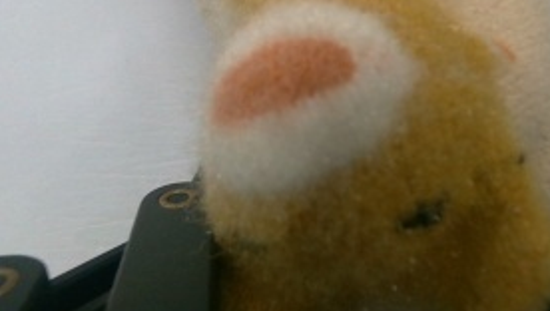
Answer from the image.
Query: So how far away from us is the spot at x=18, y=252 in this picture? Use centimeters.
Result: Roughly 11.8 centimeters.
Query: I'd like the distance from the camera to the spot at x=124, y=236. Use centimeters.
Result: The spot at x=124, y=236 sits about 11.6 centimeters away.
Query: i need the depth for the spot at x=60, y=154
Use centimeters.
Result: It's 12.2 centimeters away.
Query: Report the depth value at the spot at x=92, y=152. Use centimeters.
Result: Close to 12.2 centimeters.
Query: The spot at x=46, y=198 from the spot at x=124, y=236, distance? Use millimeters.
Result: About 23 millimeters.
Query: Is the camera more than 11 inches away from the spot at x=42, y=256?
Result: no
